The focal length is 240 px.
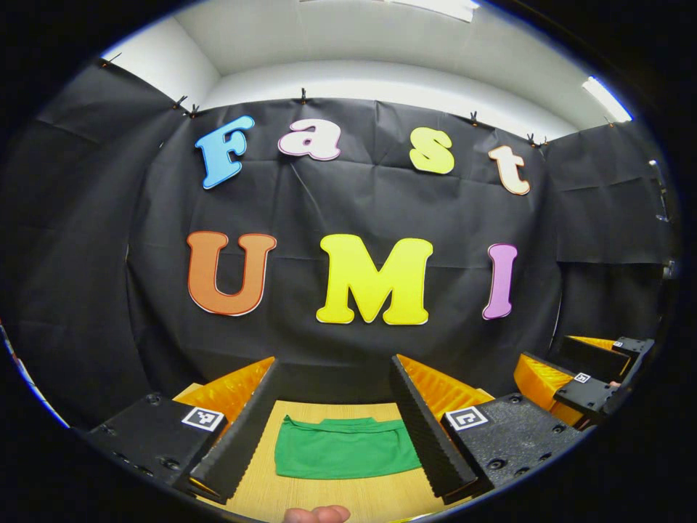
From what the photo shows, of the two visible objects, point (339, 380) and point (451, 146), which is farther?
point (451, 146)

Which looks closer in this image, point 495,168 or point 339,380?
point 339,380

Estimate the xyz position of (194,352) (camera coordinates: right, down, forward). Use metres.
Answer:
(-0.502, 0.336, 0.581)

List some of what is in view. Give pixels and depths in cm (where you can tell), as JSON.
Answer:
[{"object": "wooden table", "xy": [328, 497]}, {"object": "booth wall", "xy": [350, 210], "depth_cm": 69.1}, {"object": "green shirt", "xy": [343, 457]}]

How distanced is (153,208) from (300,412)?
2.979ft

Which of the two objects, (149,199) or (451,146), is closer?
(149,199)

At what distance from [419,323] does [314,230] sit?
452 mm

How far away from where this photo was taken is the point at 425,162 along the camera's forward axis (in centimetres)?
74.6

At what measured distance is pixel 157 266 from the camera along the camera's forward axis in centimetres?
56.9

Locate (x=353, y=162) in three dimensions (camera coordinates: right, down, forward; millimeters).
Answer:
(20, -378, 715)

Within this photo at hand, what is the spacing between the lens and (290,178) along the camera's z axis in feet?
2.236

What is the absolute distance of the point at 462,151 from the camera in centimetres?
76.1

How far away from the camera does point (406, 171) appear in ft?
2.394

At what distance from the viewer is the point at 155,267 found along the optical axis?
1.849 ft

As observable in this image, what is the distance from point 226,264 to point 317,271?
28.6cm

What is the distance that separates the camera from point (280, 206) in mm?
675

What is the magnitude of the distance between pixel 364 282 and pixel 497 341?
21.85 inches

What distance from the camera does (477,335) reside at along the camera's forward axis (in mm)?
667
